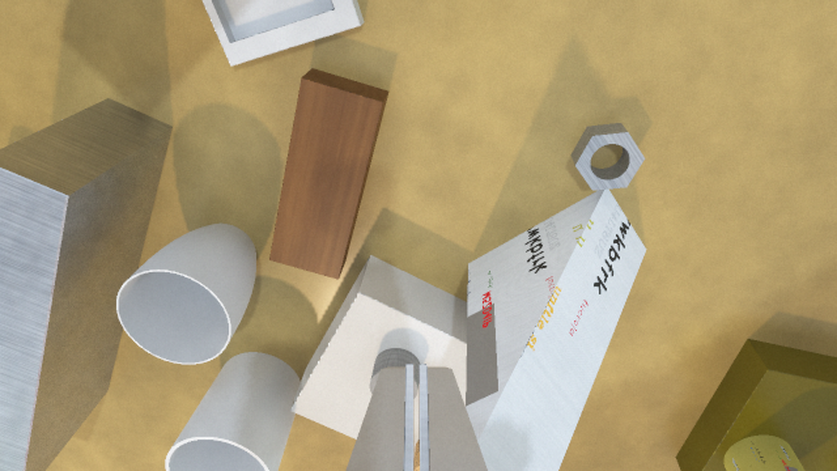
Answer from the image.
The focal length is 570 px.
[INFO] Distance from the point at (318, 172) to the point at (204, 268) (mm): 81
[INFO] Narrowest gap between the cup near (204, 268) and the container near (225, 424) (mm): 52
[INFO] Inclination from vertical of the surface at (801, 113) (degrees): 90
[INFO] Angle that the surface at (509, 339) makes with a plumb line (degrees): 0
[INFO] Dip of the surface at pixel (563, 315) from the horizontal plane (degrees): 58
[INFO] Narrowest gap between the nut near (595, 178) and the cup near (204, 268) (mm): 199
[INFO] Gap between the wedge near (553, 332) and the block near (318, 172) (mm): 77
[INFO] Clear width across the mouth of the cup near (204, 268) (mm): 62
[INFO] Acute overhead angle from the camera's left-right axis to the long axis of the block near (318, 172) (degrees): 74
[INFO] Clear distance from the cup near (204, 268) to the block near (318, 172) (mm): 11
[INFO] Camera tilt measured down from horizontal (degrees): 61
